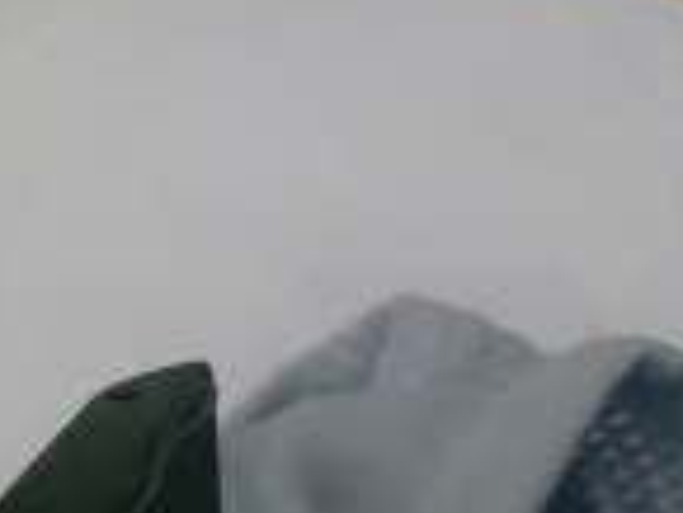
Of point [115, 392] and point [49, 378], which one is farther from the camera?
Farther: point [49, 378]
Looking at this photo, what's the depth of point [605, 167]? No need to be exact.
I'd estimate 209 millimetres.
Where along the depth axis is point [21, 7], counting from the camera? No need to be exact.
Around 270 millimetres.
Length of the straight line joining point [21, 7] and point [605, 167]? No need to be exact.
Approximately 152 millimetres.
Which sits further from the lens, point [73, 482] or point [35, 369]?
Point [35, 369] is farther.
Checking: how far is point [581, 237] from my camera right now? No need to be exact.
Around 198 millimetres.
